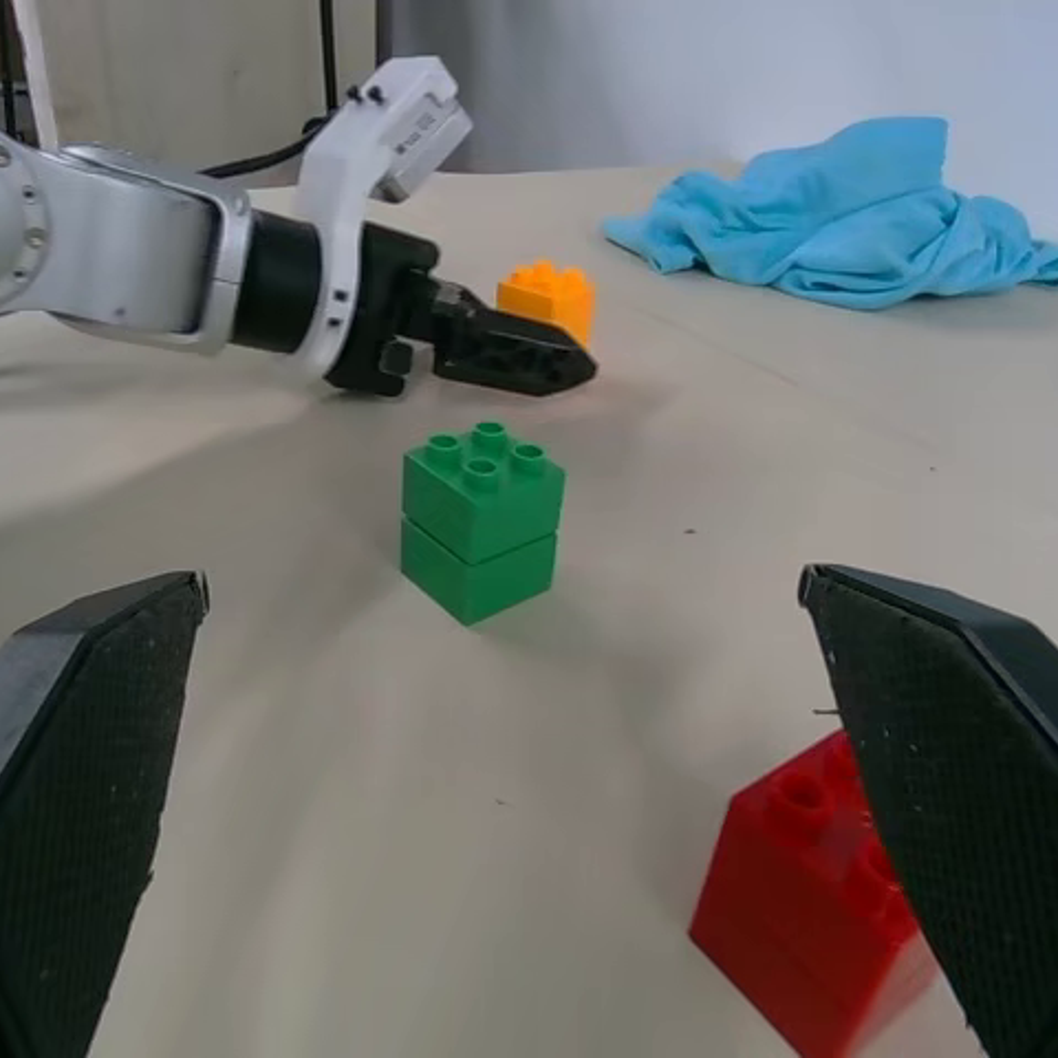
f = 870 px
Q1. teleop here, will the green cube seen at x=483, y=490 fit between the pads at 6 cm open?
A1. Yes.

